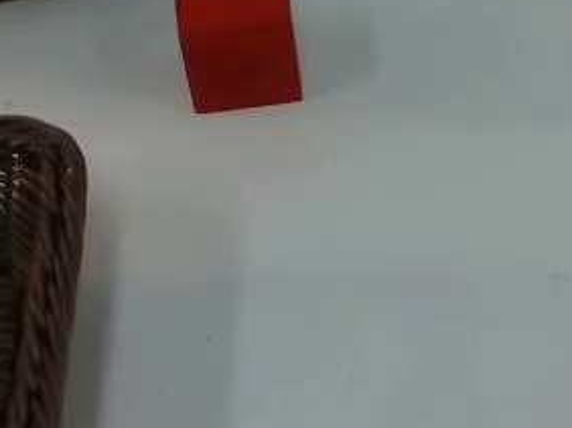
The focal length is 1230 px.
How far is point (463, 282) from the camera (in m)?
0.488
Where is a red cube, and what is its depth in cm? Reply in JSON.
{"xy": [234, 33], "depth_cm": 52.4}
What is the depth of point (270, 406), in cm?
45.6
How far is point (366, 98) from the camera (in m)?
0.559
